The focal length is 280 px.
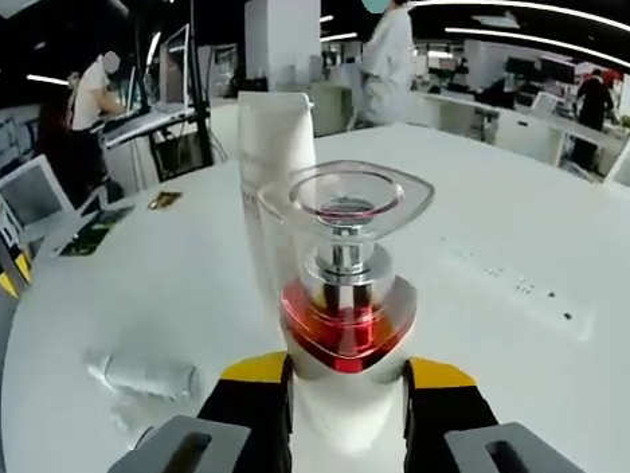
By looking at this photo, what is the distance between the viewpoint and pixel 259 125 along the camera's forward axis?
3.86 inches

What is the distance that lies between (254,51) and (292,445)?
5130mm

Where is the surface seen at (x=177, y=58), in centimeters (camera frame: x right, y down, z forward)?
(-40.0, -48.6, 61.4)

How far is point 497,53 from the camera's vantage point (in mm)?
3355

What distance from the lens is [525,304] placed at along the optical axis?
223 mm

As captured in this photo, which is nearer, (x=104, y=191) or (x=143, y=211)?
(x=143, y=211)

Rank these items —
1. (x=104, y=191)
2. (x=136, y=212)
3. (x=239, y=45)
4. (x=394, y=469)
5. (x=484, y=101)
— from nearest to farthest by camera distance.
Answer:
(x=394, y=469) → (x=136, y=212) → (x=104, y=191) → (x=484, y=101) → (x=239, y=45)

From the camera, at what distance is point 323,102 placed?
11.313 feet

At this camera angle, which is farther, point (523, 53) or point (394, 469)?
point (523, 53)

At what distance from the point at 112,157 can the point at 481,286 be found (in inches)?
76.37

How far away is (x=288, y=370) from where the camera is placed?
3.68 inches

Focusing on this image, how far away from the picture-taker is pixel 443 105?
7.393 feet

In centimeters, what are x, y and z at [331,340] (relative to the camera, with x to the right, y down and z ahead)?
(0.4, 3.1, 8.0)

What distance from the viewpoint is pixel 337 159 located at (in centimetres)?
61.2

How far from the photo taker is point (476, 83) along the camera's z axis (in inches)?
152.76

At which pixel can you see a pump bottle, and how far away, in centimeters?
(349, 296), 7.7 centimeters

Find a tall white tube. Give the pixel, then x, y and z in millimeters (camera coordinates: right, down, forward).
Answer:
[276,148], at (-14, -29, 92)

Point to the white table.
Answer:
[598,389]

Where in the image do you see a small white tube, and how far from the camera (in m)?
[148, 375], 0.167 m

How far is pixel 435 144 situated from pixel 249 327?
2.255 ft

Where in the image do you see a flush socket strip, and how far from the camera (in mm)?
[519, 288], 244 mm

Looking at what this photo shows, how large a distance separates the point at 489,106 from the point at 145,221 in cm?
224.2
